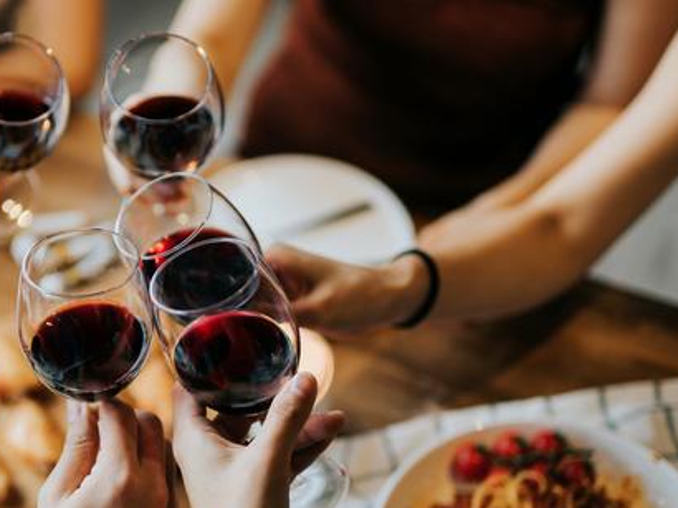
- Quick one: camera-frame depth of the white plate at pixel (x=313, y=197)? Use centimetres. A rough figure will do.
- Its depth is about 149 centimetres.
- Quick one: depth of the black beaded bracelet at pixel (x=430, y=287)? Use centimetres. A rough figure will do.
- Its depth is about 135 centimetres.
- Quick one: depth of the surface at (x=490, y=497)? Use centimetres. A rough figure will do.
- Its depth is about 127 centimetres.
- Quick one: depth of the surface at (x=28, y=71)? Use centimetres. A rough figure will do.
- Its depth is about 131 centimetres.
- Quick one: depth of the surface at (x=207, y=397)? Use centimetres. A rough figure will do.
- Its depth is about 112 centimetres.
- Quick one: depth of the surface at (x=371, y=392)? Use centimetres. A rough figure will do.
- Its depth is about 137 centimetres.
